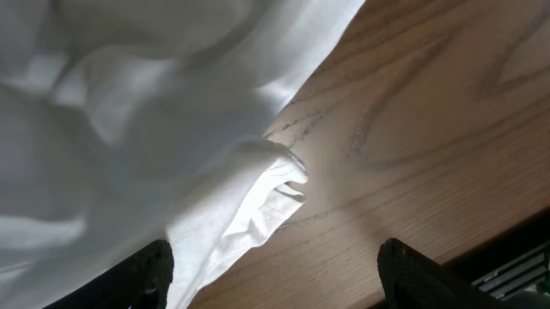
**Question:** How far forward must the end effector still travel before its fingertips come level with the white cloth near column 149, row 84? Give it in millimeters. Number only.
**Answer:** 58

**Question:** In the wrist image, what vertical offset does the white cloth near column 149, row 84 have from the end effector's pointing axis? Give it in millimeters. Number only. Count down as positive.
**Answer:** -45

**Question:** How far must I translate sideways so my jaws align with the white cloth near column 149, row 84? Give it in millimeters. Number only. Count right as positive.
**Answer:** -58

